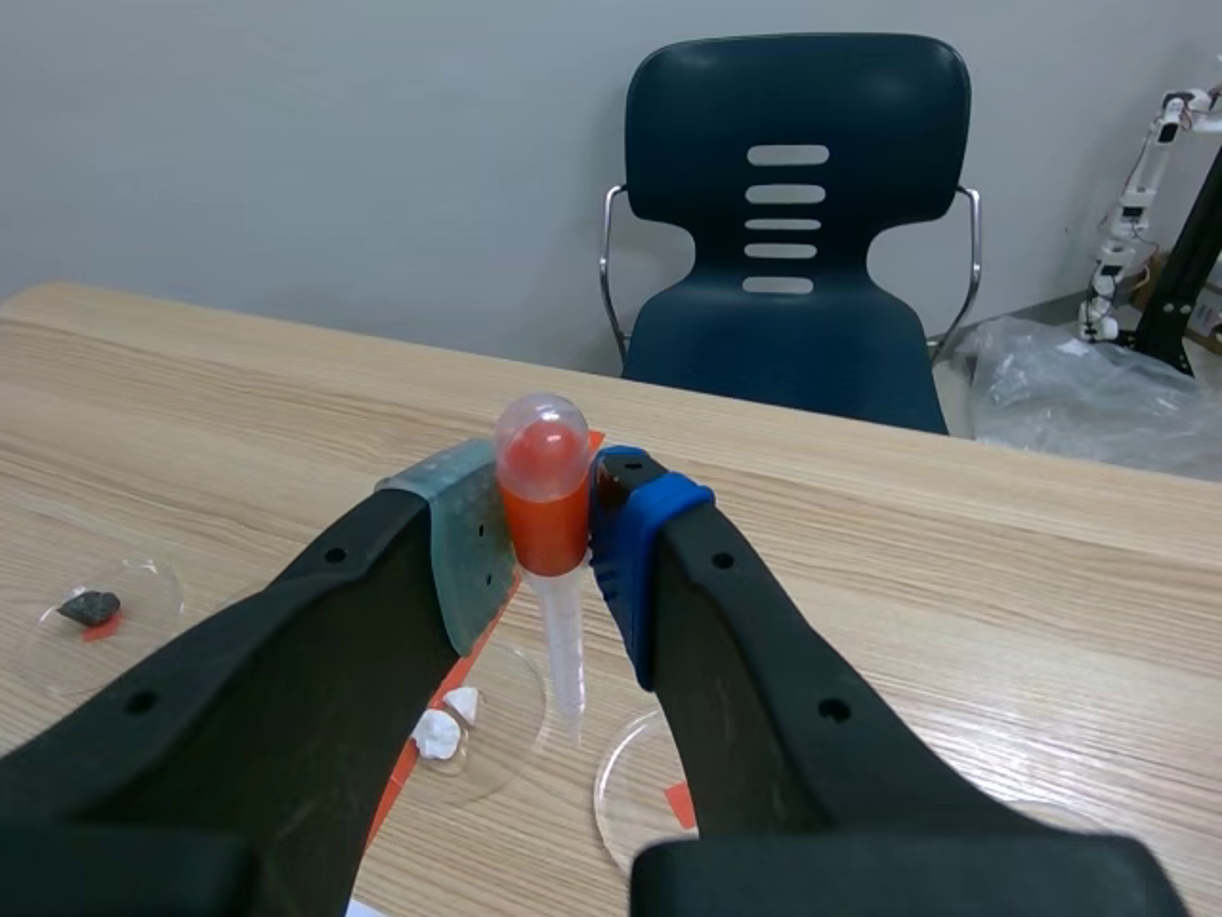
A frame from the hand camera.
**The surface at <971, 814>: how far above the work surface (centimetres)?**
30.8 centimeters.

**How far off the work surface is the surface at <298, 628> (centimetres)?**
30.6 centimeters.

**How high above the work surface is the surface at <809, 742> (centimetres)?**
30.7 centimeters.

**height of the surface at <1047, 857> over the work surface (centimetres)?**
31.8 centimeters.

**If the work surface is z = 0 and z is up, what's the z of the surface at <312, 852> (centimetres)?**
28.8 centimeters.

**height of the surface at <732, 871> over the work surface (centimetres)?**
32.0 centimeters.

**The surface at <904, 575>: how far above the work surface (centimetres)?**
0.0 centimeters.

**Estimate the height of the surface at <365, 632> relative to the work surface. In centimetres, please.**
29.6 centimeters.

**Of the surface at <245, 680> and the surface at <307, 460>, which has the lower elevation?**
The surface at <307, 460>.

